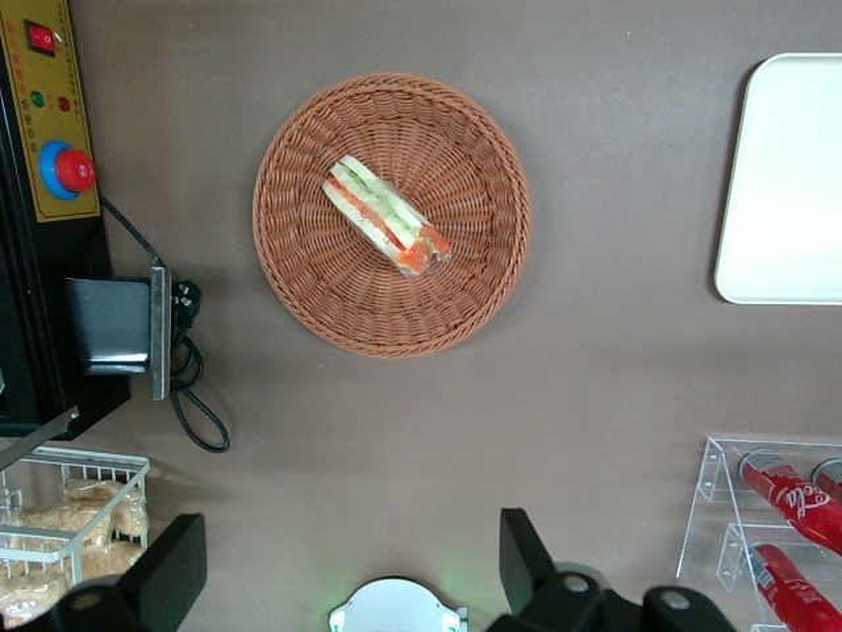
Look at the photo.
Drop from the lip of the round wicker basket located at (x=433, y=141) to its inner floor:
4.8 centimeters
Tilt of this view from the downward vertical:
13°
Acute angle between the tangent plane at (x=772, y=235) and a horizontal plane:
0°
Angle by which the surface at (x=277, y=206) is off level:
43°
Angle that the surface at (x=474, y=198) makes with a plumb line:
80°
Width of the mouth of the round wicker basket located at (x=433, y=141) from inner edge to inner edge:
27.3 centimeters
